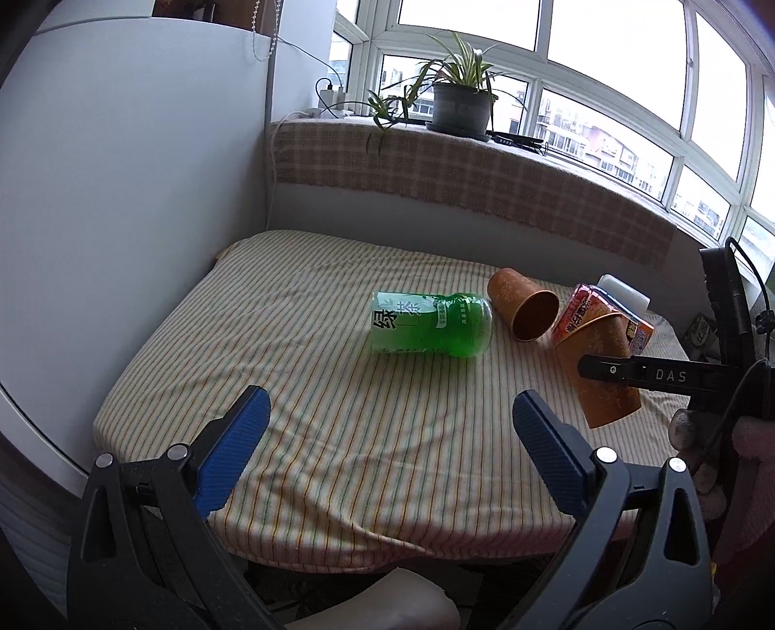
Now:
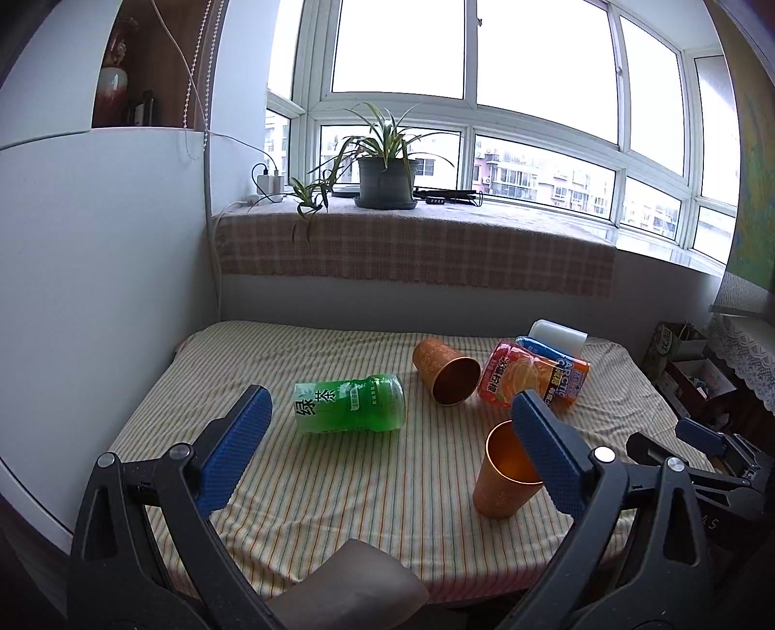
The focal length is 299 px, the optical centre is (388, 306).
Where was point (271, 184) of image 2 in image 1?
[335, 99]
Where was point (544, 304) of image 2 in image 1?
[604, 262]
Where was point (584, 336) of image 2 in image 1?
[647, 300]
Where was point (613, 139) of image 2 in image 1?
[676, 125]
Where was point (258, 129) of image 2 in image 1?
[324, 45]
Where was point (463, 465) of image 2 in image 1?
hidden
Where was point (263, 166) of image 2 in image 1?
[327, 81]
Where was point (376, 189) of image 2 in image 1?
[453, 115]
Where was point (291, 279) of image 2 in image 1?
[354, 193]
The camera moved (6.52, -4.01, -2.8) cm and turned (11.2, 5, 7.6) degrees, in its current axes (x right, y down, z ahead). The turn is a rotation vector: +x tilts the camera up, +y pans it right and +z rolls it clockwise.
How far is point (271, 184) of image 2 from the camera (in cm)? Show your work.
Same point in image 1: (335, 99)
Lens distortion: too large to triangulate
Depth ≈ 71.5 cm
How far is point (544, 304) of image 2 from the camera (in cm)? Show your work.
Same point in image 1: (604, 262)
Lens distortion: too large to triangulate
Depth ≈ 60.9 cm
